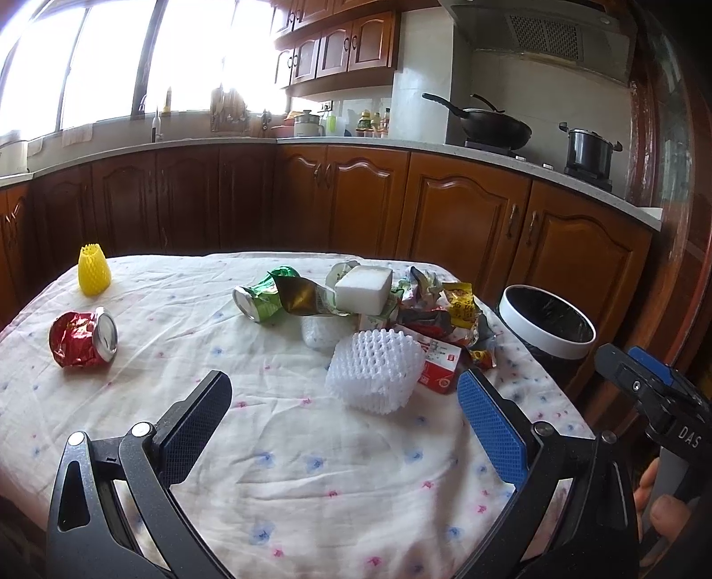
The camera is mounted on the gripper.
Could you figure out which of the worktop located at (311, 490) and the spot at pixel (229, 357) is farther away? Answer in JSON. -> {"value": "spot at pixel (229, 357)"}
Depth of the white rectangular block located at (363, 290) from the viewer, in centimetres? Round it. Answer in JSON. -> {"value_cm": 27}
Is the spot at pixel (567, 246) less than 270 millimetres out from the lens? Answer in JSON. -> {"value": false}
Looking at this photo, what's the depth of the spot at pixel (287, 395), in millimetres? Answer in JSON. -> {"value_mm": 238}
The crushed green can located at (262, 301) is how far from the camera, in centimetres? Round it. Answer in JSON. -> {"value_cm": 31}
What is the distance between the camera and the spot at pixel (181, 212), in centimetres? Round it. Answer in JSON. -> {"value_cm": 122}
